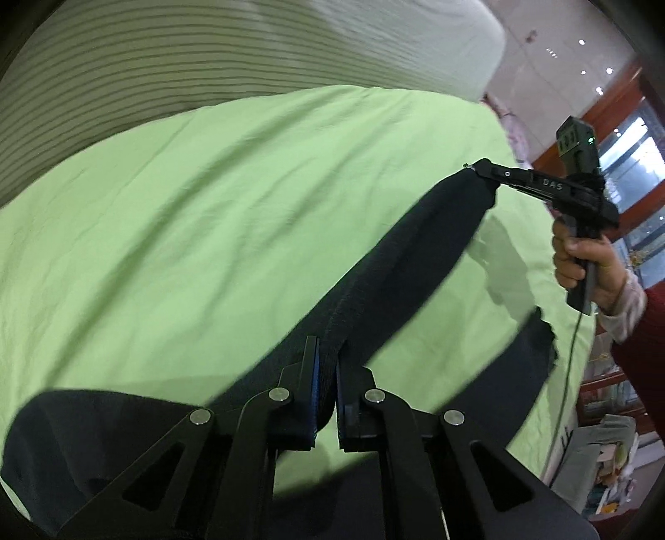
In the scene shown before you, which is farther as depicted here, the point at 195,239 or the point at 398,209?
the point at 398,209

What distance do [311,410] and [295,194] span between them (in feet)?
0.631

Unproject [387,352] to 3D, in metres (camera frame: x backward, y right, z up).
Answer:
(-0.201, 0.047, -0.060)

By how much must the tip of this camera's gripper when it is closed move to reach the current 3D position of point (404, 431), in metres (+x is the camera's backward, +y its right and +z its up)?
(0.073, 0.020, -0.006)

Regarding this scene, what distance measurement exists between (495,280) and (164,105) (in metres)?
0.449

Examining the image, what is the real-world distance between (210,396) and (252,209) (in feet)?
0.491

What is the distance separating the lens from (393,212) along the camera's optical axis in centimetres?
25.4

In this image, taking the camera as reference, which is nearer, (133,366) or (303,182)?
(133,366)

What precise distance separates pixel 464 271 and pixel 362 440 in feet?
0.819

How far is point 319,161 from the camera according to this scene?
23.2cm

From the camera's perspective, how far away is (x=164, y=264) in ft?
0.542

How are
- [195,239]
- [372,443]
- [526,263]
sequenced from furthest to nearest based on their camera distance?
[526,263] → [195,239] → [372,443]

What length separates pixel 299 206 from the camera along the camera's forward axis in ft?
0.722

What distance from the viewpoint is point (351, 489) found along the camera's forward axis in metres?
0.135

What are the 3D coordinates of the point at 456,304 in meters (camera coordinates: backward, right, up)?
(-0.244, 0.132, -0.026)

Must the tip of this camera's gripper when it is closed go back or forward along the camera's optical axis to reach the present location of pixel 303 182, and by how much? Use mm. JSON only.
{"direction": "forward", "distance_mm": 95}

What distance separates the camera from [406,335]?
213 mm

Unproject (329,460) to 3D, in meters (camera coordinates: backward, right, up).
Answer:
(-0.146, 0.000, -0.126)

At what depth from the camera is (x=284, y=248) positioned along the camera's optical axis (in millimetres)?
206

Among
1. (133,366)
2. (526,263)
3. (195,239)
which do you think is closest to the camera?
(133,366)

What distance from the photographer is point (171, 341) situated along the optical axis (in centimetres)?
14.5

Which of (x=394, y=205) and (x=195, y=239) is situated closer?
(x=195, y=239)

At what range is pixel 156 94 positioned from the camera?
0.175 metres

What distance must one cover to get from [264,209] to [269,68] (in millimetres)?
157

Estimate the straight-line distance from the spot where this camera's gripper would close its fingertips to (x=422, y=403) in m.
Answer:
0.128

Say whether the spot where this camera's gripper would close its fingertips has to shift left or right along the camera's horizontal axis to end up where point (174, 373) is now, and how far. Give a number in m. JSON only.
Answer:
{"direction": "left", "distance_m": 0.102}

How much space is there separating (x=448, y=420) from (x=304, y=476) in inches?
5.14
